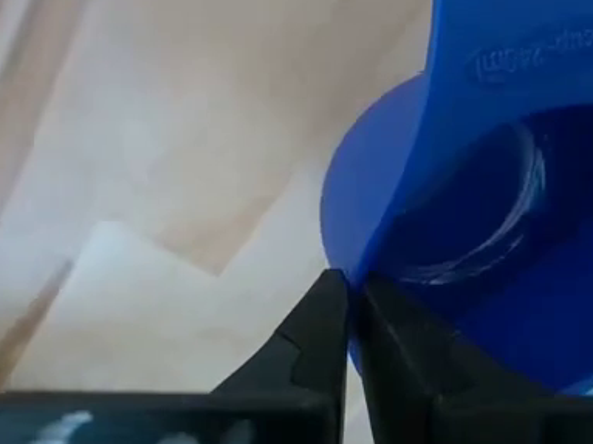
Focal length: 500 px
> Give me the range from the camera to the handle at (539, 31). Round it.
8 cm
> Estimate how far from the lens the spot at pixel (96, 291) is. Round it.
18 cm
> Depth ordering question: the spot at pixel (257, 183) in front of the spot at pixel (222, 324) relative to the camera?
yep
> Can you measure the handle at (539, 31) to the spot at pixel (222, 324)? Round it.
15 cm
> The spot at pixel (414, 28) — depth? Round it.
14 cm
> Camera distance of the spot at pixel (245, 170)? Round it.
16 cm
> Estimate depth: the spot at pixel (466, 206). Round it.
14 cm
